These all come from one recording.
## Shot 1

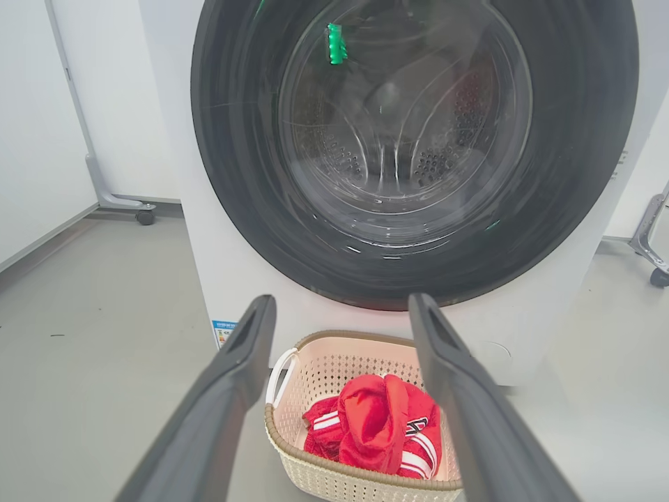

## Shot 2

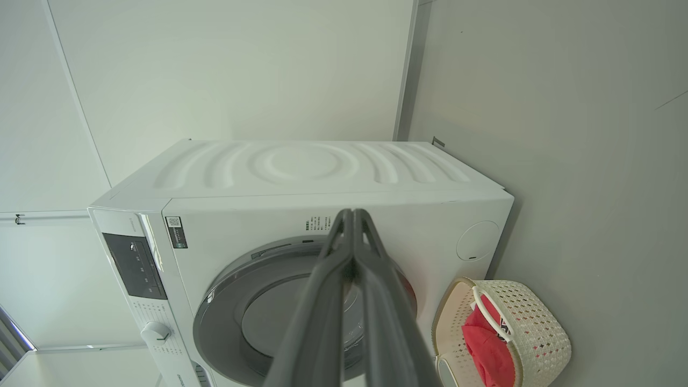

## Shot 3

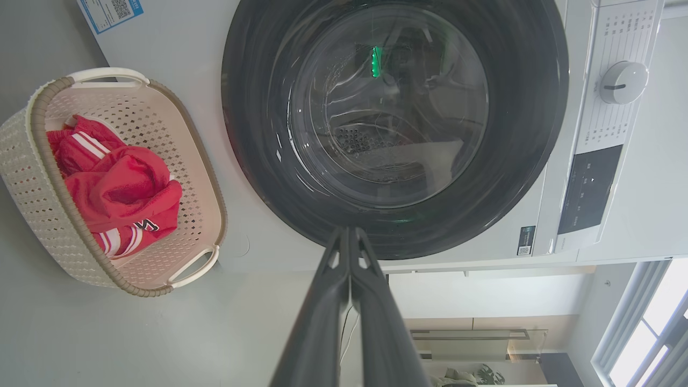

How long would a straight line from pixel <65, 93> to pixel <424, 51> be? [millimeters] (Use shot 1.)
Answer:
I'd say 903 mm.
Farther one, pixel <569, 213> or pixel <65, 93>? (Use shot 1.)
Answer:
Pixel <65, 93> is the farther one.
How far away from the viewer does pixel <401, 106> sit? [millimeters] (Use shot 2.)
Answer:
It's about 1029 mm away.
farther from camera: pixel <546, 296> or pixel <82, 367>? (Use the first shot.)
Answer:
Pixel <82, 367> is farther.
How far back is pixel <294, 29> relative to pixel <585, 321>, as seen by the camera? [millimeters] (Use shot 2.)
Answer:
Approximately 453 mm.
